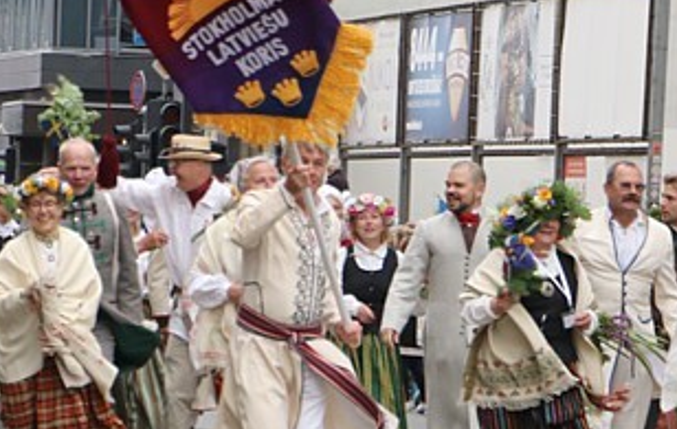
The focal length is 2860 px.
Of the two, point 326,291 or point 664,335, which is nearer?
point 326,291

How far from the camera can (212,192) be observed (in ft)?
52.6

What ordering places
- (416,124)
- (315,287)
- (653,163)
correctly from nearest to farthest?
(315,287) < (653,163) < (416,124)

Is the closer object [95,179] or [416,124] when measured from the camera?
[95,179]

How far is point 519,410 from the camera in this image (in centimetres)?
1402

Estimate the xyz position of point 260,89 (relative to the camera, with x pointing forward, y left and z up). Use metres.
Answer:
(12.34, 0.34, 0.54)

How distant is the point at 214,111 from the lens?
1230cm

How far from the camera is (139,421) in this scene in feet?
54.1

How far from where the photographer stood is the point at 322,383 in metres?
12.2

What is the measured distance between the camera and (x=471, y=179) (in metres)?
15.1

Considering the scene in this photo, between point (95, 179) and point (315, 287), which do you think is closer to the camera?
point (315, 287)

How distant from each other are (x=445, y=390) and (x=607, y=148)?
12861mm

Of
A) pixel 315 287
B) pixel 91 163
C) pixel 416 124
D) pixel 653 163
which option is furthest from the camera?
pixel 416 124

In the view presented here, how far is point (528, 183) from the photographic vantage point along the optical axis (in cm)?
3063

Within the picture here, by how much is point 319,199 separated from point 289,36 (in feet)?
3.87

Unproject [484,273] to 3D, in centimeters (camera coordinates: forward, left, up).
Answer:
(1405, -71, -29)

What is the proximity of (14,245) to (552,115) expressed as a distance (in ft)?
53.9

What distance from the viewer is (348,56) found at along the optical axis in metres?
12.4

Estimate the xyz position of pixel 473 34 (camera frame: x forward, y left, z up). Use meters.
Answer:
(32.86, -1.55, 2.07)

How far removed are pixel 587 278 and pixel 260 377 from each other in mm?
2922

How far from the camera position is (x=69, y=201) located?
1405 centimetres

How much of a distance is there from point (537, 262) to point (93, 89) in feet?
158

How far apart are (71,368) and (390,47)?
2259 cm
